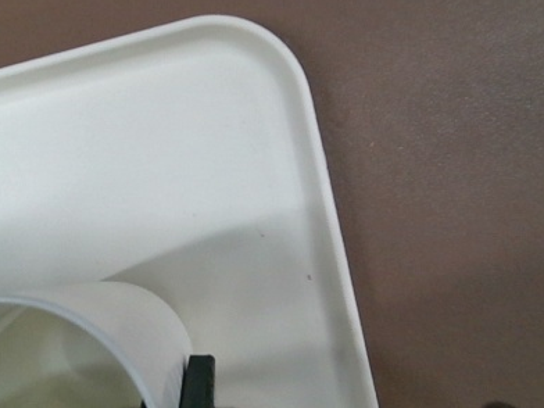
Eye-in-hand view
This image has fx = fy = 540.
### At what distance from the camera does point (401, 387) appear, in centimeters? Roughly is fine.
About 19 centimeters.

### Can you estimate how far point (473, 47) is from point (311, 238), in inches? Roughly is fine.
About 3 inches.

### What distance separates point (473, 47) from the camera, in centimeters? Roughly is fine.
About 19 centimeters.

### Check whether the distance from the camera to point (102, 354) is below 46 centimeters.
Yes.

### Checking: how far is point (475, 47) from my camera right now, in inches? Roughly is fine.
About 7 inches.

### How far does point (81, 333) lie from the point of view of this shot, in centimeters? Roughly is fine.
About 19 centimeters.

